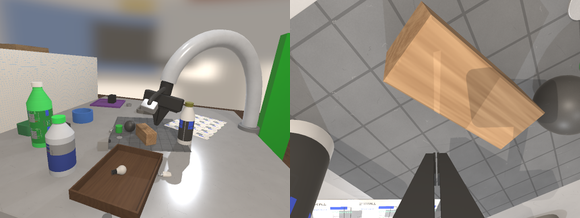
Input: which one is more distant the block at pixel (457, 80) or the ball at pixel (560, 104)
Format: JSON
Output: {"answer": "ball"}
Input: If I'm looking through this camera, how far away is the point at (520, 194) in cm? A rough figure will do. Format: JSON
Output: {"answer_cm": 28}
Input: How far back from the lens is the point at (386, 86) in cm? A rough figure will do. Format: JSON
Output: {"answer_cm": 16}
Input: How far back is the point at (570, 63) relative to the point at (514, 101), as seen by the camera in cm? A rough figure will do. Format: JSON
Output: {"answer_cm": 5}
